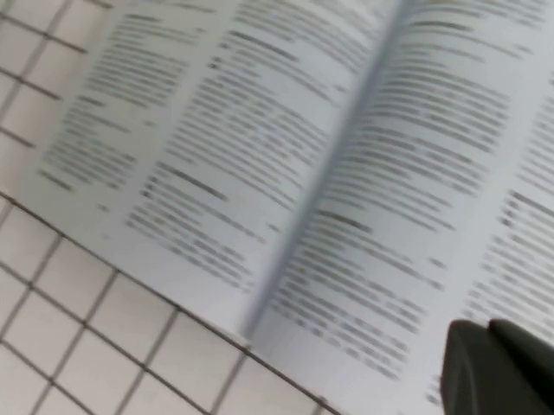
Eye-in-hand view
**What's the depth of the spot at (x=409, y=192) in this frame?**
0.29 m

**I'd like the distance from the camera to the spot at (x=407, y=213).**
0.29 m

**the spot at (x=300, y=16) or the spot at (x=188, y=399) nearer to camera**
the spot at (x=188, y=399)

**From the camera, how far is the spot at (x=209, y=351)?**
0.31 m

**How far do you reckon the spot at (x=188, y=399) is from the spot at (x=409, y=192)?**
0.17 m

